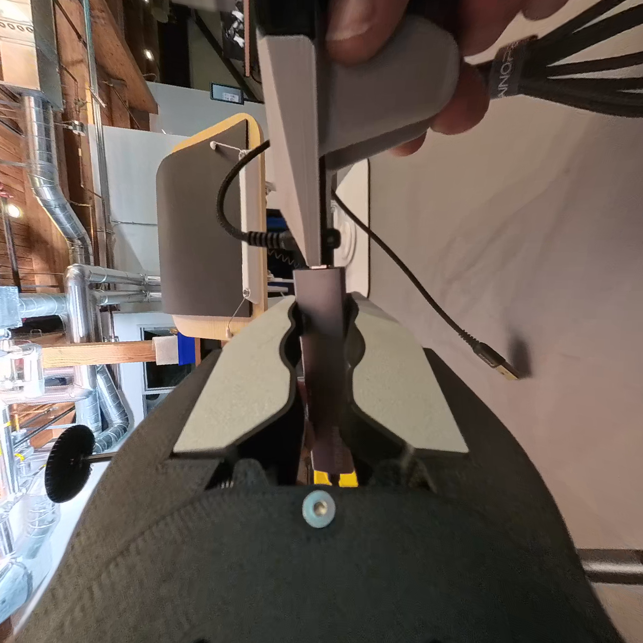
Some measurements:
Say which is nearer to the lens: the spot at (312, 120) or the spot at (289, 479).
The spot at (312, 120).
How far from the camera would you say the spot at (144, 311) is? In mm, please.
Around 4160 mm.
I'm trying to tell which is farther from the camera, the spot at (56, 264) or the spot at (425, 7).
The spot at (56, 264).
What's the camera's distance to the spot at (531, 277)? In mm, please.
Around 169 mm.
